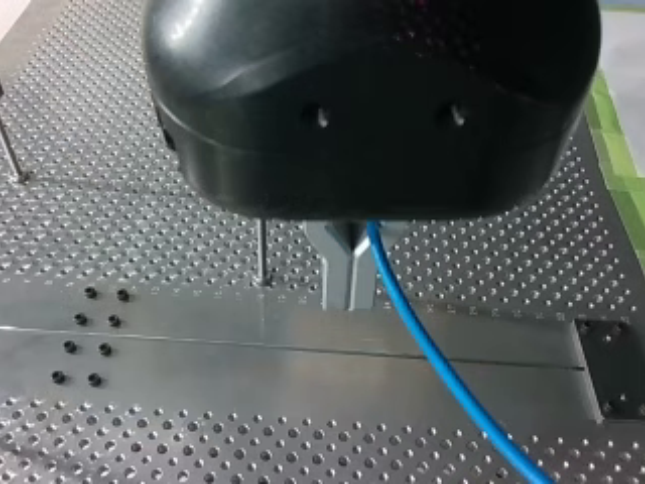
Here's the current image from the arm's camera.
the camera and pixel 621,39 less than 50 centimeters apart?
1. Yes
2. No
2. No
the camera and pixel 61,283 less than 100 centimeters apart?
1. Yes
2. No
1. Yes
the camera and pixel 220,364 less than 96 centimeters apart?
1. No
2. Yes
2. Yes
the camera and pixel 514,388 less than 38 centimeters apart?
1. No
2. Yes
1. No
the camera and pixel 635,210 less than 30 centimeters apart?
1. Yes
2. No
2. No
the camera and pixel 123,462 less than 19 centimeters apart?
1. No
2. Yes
1. No
